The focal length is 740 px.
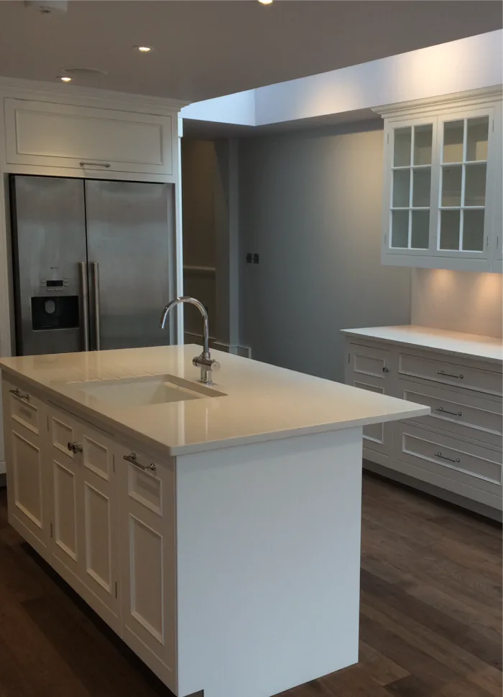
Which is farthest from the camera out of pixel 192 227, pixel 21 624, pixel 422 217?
pixel 192 227

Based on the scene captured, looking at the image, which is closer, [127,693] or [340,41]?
[127,693]

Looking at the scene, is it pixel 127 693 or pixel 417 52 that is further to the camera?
pixel 417 52

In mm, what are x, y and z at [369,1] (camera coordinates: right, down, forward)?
(404, -1186, 2531)

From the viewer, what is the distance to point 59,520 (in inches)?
114

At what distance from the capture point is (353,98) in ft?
15.4

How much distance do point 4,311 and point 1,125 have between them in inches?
39.8

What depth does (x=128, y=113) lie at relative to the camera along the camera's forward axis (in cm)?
446

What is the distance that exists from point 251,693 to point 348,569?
0.49 meters

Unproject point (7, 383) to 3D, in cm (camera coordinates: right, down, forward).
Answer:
(-110, 16, 334)

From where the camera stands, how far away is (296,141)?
19.3 feet

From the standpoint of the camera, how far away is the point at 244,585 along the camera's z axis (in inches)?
86.7

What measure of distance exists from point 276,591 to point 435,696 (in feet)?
2.03

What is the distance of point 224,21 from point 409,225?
80.2 inches

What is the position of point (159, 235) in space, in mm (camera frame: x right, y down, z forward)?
(-578, -707, 4641)

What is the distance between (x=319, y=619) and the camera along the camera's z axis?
2379 millimetres

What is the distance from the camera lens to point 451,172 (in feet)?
13.6

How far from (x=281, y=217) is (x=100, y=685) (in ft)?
14.6

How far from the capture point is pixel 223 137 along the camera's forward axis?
6461 millimetres

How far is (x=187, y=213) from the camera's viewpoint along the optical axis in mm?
7516

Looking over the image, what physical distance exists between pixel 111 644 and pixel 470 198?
2.90 metres

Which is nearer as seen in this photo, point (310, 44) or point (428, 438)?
point (310, 44)

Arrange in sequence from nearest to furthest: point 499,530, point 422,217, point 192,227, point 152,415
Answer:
1. point 152,415
2. point 499,530
3. point 422,217
4. point 192,227
